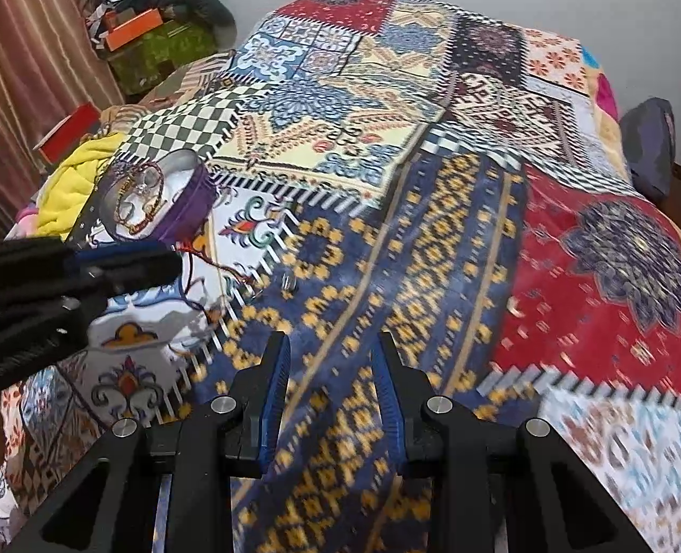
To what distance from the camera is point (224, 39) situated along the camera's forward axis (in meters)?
1.393

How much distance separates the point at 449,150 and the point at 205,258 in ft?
0.667

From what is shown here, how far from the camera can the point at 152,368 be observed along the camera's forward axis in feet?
0.580

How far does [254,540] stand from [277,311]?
13.1 cm

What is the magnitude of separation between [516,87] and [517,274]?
1.429ft

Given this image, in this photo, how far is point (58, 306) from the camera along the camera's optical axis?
88 mm

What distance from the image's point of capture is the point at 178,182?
0.236 m

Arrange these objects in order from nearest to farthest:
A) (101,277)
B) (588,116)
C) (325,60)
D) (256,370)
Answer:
(256,370) < (101,277) < (588,116) < (325,60)

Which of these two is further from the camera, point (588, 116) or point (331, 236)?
point (588, 116)

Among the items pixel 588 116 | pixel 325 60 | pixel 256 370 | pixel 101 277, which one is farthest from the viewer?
pixel 325 60

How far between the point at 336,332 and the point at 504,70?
0.545m

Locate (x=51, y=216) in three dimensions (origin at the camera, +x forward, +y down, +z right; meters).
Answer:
(0.399, -0.098, -0.499)

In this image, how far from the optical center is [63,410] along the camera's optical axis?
0.149m

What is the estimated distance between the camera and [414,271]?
0.200 metres

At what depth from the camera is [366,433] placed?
15.5 centimetres

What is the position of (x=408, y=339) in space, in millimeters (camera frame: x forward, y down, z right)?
(181, 36, 38)

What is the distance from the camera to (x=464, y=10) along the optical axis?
51.9cm

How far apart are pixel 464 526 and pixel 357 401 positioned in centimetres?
12.3

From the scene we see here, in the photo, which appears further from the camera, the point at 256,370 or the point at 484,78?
the point at 484,78

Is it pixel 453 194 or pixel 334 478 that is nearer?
pixel 334 478

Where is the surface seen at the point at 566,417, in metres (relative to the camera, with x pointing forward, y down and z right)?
(0.105, 0.060, 0.095)

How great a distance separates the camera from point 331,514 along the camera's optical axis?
5.07 inches

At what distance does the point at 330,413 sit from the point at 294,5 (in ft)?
2.498
